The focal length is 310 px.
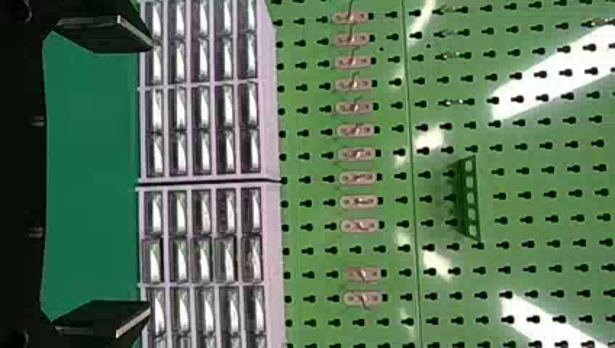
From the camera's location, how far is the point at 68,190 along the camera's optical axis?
41.5cm

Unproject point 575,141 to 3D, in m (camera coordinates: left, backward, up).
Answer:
(-0.540, -0.628, 0.072)

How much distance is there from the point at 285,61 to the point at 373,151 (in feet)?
0.896

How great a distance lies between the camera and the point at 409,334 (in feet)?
2.073

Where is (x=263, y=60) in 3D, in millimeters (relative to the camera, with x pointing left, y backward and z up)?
(80, -543, 203)

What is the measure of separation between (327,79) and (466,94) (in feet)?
0.958

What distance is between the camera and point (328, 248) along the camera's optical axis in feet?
2.202

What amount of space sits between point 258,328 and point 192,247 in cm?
17.0

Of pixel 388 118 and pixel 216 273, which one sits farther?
pixel 388 118

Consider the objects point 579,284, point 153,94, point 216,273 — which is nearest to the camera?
point 216,273

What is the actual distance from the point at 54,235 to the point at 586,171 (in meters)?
0.914

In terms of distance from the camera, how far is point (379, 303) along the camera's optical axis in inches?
25.13

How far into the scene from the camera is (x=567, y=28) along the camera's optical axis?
0.643 meters

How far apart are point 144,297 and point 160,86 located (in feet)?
1.181

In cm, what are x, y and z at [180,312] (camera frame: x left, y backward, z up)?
(20.9, -50.7, -22.1)

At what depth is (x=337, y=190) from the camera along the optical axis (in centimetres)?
65.7

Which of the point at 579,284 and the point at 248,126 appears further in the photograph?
the point at 579,284

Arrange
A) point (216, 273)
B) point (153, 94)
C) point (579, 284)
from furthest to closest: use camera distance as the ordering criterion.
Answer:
point (579, 284) → point (153, 94) → point (216, 273)

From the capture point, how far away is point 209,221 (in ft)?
1.685

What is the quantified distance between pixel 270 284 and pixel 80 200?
0.309m

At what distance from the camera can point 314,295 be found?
2.132 ft

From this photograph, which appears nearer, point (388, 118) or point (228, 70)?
point (228, 70)

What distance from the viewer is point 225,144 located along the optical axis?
1.733 feet
